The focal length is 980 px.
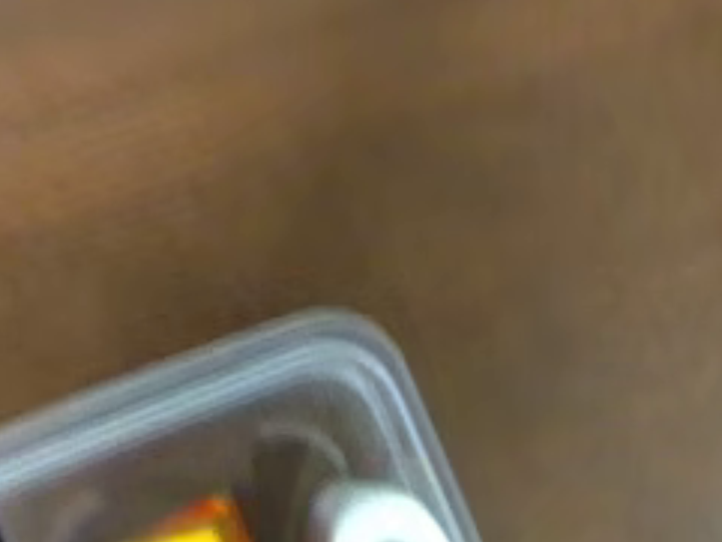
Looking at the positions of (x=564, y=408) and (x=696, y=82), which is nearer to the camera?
(x=564, y=408)

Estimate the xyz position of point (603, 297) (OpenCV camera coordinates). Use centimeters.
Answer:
(8.7, 0.9, 34.6)

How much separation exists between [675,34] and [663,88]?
23mm

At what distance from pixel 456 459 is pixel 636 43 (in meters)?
0.171

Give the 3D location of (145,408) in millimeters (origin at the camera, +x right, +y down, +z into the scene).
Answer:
(-55, 35, 253)

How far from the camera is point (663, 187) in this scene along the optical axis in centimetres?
35.6

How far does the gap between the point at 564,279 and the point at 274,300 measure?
0.339 ft

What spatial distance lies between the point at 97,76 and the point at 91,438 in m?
0.152

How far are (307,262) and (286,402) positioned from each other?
4.9cm

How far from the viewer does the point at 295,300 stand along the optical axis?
0.338 m

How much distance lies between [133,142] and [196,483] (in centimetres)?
11.9

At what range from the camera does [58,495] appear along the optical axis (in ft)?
1.054

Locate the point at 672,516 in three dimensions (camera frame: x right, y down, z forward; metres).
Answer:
(0.108, 0.085, 0.335)

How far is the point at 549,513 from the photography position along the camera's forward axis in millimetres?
332

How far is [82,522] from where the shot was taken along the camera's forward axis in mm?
320

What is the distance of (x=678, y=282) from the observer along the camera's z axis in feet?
1.147

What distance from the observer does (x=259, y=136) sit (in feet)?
1.140

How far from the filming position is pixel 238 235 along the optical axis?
341mm

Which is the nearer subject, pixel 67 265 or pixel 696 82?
pixel 67 265

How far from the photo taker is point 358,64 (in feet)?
1.164

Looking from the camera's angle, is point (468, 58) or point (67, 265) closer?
point (67, 265)
